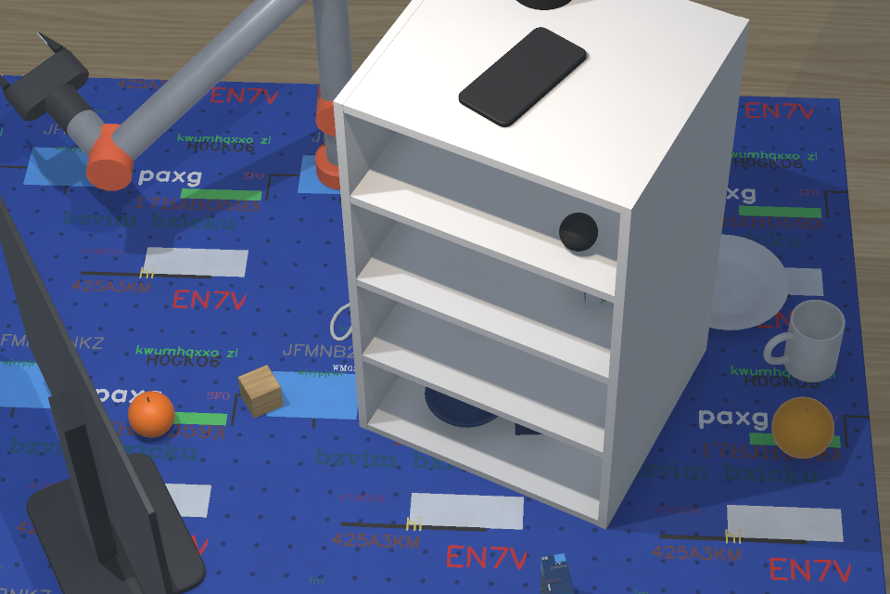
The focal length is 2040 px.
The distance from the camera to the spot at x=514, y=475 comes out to 8.5 ft.
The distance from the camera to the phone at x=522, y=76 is 7.2 ft.
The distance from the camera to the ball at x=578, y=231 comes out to 7.3 ft.
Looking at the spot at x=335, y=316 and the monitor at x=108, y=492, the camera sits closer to the monitor at x=108, y=492.
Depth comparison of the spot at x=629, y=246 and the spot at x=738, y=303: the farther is the spot at x=738, y=303.
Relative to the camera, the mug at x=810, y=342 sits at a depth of 8.6 ft.
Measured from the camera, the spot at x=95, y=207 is 9.5 ft away.
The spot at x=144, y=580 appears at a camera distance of 7.7 ft.
